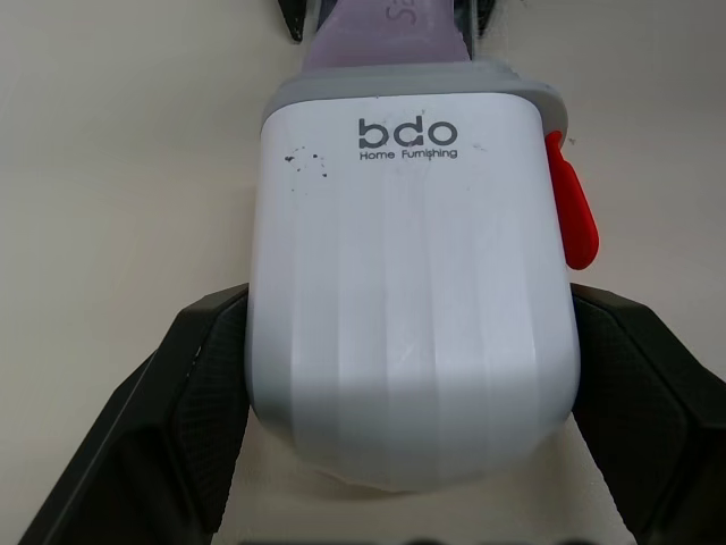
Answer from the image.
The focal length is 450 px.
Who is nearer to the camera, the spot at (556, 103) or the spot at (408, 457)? The spot at (408, 457).
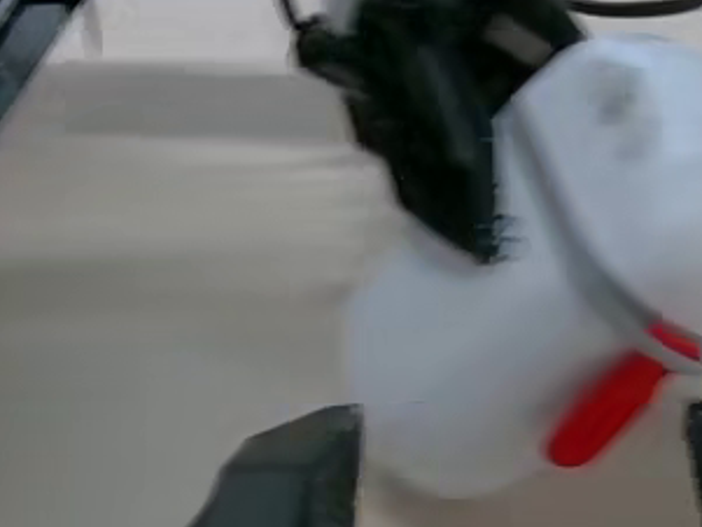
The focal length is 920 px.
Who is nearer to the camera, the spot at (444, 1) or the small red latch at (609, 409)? The small red latch at (609, 409).
